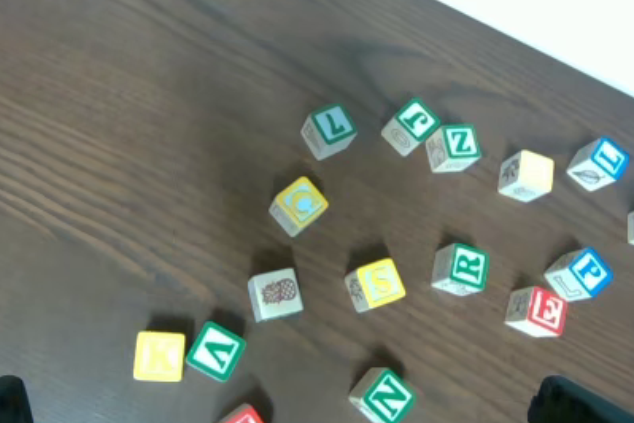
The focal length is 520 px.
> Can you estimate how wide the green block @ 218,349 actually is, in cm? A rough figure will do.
3 cm
